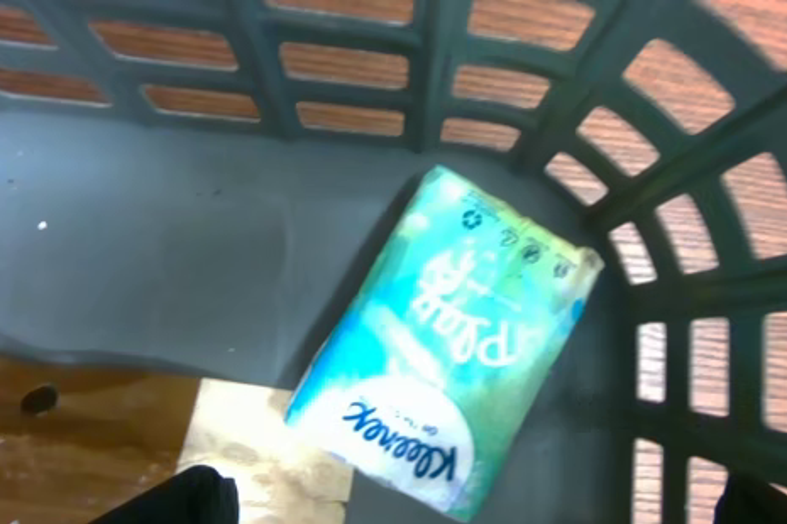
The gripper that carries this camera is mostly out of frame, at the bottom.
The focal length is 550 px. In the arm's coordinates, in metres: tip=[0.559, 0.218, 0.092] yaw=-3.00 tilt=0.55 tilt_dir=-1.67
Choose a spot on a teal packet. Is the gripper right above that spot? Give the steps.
Teal packet: pixel (417, 394)
Spot straight below the gripper: (441, 457)
Error right in the picture ≈ -0.006 m
Error up in the picture ≈ 0.015 m
Picture right, in the arm's axes = (cos(yaw), sin(yaw)) = (cos(-3.00), sin(-3.00)) = (-0.990, -0.141)
Picture up, in the arm's axes = (-sin(yaw), cos(yaw)) = (0.141, -0.990)
Move = error right × picture right + error up × picture up = -0.006 × (-0.990, -0.141) + 0.015 × (0.141, -0.990) = (0.008, -0.014) m
New position = tip + move = (0.559, 0.218) + (0.008, -0.014) = (0.567, 0.204) m
Distance to move = √(0.008² + (-0.014)²) = 0.016 m
Lined up (within 0.02 m)? 0.016 < 0.02, so yes
